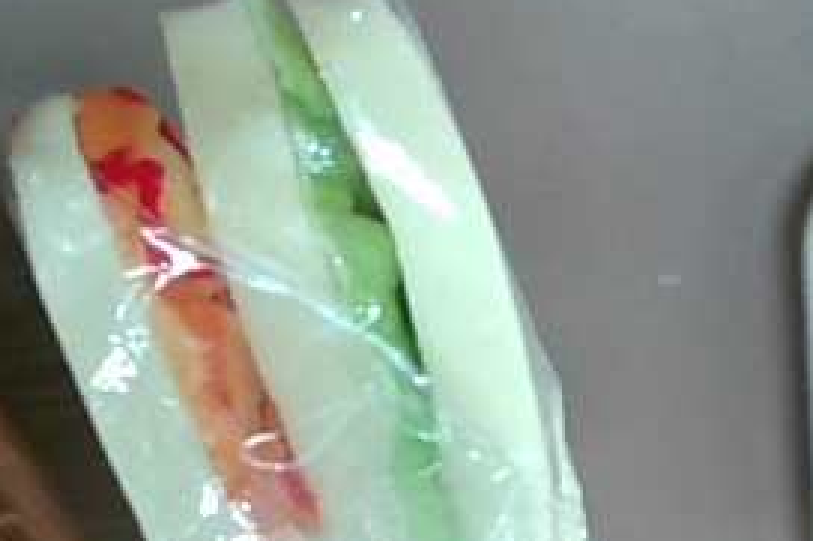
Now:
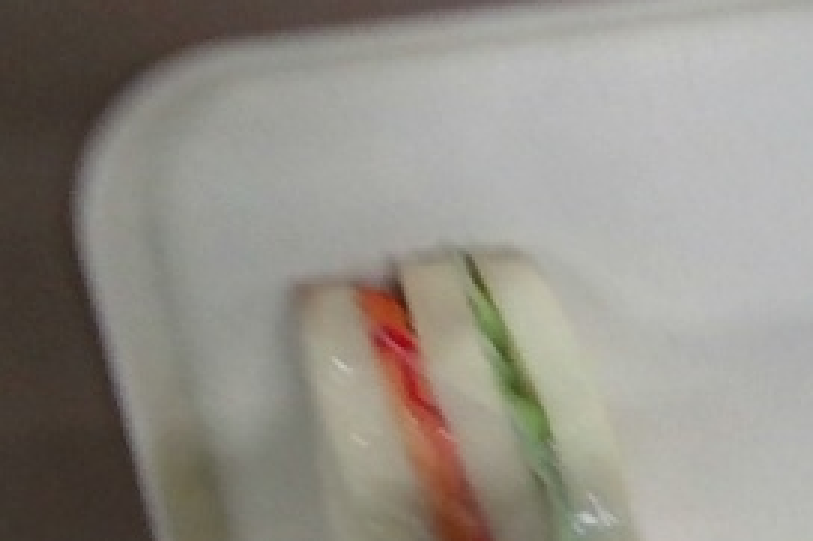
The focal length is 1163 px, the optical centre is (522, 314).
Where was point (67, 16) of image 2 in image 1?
[809, 101]
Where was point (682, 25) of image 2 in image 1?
out of view
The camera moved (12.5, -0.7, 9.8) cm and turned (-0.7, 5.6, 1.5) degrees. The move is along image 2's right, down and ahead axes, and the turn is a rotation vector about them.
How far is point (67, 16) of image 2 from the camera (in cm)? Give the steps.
Match in image 1: (809, 101)
Lens distortion: small
Corrected for the turn = (809, 101) rotated by (0.7, -5.6, -1.5) degrees = (686, 85)
Disparity in x = 686 - 67 = 619 px
Pixels from centre = 686 - 522 = 164 px
Depth = (focal length × move right - pixels from centre × move ahead) / disparity = (1163 × 12.5 - 164 × 9.8) / 619 = (14537.5 - 1607.2) / 619 = 12930.3 / 619 = 20.9 cm
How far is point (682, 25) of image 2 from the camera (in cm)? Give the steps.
Match in image 1: out of view, so can't triangulate
Depth by eye ≈ 22.3 cm
